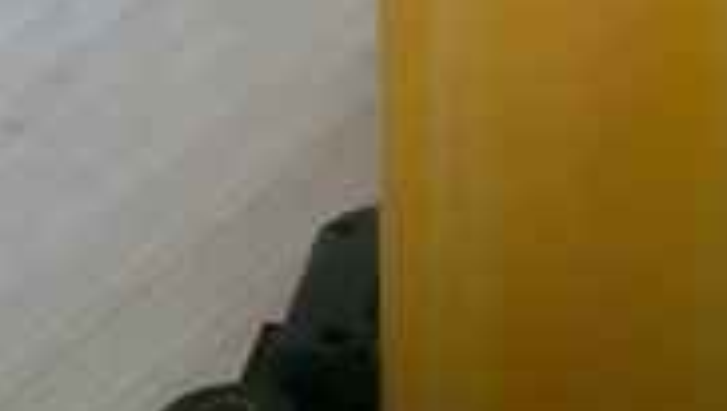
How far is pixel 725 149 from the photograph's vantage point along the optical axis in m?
0.061

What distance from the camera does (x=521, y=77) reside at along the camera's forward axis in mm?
61

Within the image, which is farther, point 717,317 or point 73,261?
point 73,261

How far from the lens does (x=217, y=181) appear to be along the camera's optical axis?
0.156 meters

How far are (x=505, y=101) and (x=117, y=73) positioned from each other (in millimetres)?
108

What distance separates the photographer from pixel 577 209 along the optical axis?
61 mm

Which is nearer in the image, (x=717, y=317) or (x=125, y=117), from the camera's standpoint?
(x=717, y=317)

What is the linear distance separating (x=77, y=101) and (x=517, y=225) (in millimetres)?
112

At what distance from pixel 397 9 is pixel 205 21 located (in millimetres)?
95

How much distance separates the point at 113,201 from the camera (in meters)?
0.157

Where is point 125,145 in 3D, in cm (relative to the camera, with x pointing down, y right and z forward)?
(-1.0, -4.1, 15.6)

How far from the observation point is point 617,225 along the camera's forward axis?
0.061m

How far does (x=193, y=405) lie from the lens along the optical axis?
7.7 cm

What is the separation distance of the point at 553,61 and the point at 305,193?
0.099 m

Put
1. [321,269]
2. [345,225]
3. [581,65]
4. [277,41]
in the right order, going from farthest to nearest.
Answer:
[277,41], [345,225], [321,269], [581,65]

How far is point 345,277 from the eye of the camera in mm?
96

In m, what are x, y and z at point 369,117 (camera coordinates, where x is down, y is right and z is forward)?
(-0.016, 0.002, 0.155)

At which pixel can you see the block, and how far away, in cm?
(589, 213), 6.1 cm
